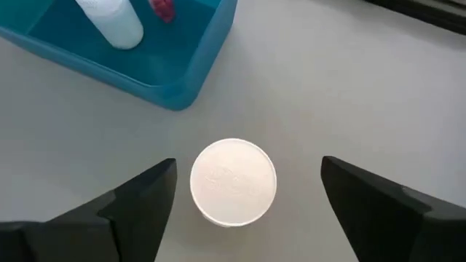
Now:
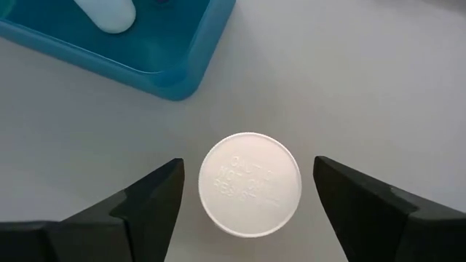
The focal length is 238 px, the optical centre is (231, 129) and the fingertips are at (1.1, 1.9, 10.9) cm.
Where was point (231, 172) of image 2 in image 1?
[218, 171]
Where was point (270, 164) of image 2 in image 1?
[251, 166]
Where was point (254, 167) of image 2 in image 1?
[238, 168]
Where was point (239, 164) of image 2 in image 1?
[225, 165]
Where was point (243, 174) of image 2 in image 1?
[228, 173]
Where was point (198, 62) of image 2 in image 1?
[196, 78]
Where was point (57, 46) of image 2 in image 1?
[70, 59]
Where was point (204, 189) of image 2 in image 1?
[195, 186]
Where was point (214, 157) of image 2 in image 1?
[204, 159]
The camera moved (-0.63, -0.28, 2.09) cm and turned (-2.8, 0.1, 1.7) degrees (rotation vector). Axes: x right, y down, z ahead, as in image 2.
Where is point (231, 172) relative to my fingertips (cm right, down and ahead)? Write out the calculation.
In image 1: (218, 171)
Lens distortion: small
With the camera's turn undone = (218, 171) rotated by (2.8, -0.1, -1.7) degrees = (219, 159)
Disparity in y = 159 - 172 = -13 px
Pixels from centre = 159 - 129 = 30 px
Depth = (focal length × move down - pixels from centre × move ahead) / disparity = (238 × (-0.28) - 30 × 2.09) / (-13) = (-66.64 - 62.7) / (-13) = -129.34 / (-13) = 9.9 cm
Right of the camera = (x - centre x) × depth / focal length = (231 - 231) × 9.9 / 238 = 0.0 cm
Down from the camera = (y - centre y) × depth / focal length = (172 - 129) × 9.9 / 238 = 1.8 cm
Offset = (right, down, depth) - fingertips = (0.0, 1.8, 9.9) - (1.1, 1.9, 10.9) = (-1.1, -0.1, -1.0) cm
If I closed now, would that point be between the fingertips? yes
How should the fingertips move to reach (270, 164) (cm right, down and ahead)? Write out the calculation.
In image 1: (251, 166)
Lens distortion: small
With the camera's turn undone = (251, 166) rotated by (2.8, -0.1, -1.7) degrees = (251, 154)
Disparity in x = 251 - 270 = -19 px
Pixels from centre = 251 - 231 = 20 px
Depth = (focal length × move right - pixels from centre × move ahead) / disparity = (238 × (-0.63) - 20 × 2.09) / (-19) = (-149.94 - 41.8) / (-19) = -191.74 / (-19) = 10.1 cm
Right of the camera = (x - centre x) × depth / focal length = (270 - 231) × 10.1 / 238 = 1.7 cm
Down from the camera = (y - centre y) × depth / focal length = (164 - 129) × 10.1 / 238 = 1.5 cm
Offset = (right, down, depth) - fingertips = (1.7, 1.5, 10.1) - (1.1, 1.9, 10.9) = (0.6, -0.4, -0.8) cm
If I closed now, would that point be between the fingertips? yes
